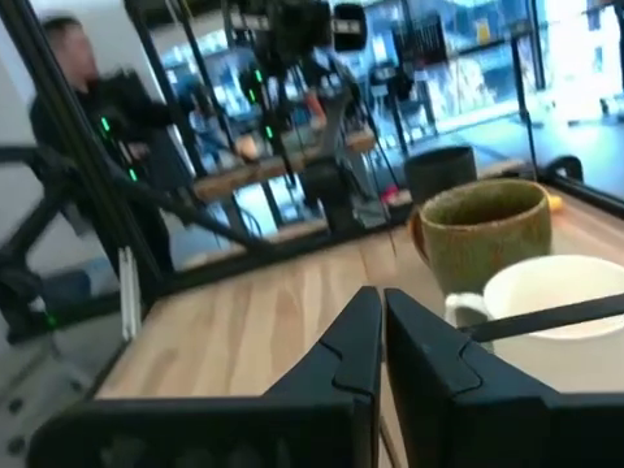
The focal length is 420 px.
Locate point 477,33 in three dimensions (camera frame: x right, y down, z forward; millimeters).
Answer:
(1596, -1936, 3925)

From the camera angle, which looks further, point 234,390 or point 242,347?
point 242,347

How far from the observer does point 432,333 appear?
7.8 centimetres

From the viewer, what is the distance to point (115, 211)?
727 mm

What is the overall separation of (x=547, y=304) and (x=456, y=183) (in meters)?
0.176

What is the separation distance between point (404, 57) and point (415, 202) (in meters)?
3.976

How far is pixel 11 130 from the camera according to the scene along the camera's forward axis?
3.611 m

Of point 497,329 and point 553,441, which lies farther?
point 497,329

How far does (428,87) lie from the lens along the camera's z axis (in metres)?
4.125

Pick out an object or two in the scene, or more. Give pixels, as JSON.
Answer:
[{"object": "white mug", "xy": [575, 330]}]

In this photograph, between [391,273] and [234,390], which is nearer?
[234,390]

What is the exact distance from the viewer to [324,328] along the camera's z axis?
21.03 inches

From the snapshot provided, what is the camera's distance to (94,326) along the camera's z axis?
2.514 feet

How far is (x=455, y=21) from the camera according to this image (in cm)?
386.9

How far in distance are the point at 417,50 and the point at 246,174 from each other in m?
2.973

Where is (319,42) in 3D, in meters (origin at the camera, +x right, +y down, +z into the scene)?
(0.009, -0.226, 0.499)

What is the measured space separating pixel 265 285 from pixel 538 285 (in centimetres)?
49.1

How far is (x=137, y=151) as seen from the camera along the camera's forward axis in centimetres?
204.9
